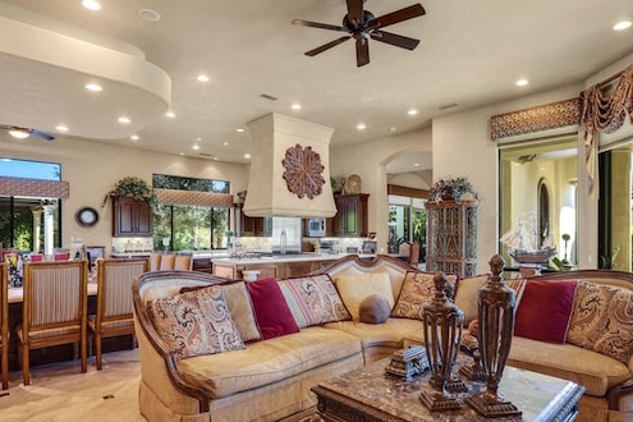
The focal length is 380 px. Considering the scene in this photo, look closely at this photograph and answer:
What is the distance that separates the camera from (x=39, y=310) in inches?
128

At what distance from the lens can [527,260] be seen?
13.6 feet

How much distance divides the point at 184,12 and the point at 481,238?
5031mm

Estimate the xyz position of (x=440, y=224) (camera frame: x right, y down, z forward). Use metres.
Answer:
(2.01, 0.23, 6.09)

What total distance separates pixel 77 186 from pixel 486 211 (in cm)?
800

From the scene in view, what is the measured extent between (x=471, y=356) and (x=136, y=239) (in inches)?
327

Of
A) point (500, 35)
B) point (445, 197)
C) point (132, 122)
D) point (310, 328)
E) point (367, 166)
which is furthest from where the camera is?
point (367, 166)

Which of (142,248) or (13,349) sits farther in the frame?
(142,248)

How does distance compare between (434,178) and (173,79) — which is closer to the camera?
(173,79)

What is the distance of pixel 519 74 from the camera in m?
4.85

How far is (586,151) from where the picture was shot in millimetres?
4873

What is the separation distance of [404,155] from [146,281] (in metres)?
6.82

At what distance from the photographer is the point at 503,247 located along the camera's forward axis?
5858 millimetres

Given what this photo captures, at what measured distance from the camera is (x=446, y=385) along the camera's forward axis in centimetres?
173

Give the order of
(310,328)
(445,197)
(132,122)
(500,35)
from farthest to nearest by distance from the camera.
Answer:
1. (445,197)
2. (132,122)
3. (500,35)
4. (310,328)

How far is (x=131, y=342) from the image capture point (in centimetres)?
423

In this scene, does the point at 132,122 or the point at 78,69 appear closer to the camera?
the point at 78,69

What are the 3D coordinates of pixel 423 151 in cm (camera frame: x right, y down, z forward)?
(222, -121, 787)

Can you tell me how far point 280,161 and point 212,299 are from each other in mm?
3915

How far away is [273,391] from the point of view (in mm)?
2451

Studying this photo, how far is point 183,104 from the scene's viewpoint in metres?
5.94

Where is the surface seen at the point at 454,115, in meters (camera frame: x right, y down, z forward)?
(2.31, -1.57, 6.39)

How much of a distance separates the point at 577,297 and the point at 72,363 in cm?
460
